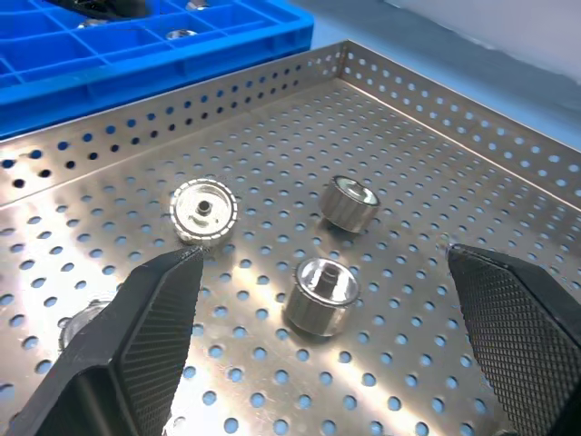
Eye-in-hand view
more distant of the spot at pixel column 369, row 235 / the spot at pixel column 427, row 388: The spot at pixel column 369, row 235
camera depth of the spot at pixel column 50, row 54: 304 millimetres
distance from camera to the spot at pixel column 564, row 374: 60 millimetres
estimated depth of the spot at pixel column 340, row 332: 199 millimetres
